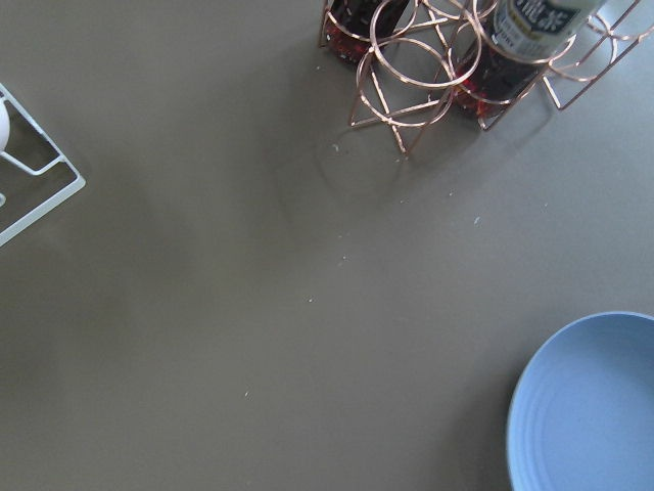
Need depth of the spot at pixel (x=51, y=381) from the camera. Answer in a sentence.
The spot at pixel (x=51, y=381) sits 14.6 inches from the camera.
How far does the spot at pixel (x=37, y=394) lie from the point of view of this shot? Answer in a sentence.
The photo places the spot at pixel (x=37, y=394) at a depth of 14.4 inches.
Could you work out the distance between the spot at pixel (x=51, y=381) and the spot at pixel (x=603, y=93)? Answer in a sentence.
A string stretched from the spot at pixel (x=51, y=381) to the spot at pixel (x=603, y=93) would measure 23.1 inches.
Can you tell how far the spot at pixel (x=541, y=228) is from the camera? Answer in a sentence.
Looking through the camera, the spot at pixel (x=541, y=228) is about 17.8 inches away.
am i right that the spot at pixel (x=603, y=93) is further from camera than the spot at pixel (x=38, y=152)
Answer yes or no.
yes
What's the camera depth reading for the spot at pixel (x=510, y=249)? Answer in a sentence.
The spot at pixel (x=510, y=249) is at a depth of 17.5 inches.
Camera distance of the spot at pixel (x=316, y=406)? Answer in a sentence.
In this image, the depth of the spot at pixel (x=316, y=406) is roughly 15.3 inches.
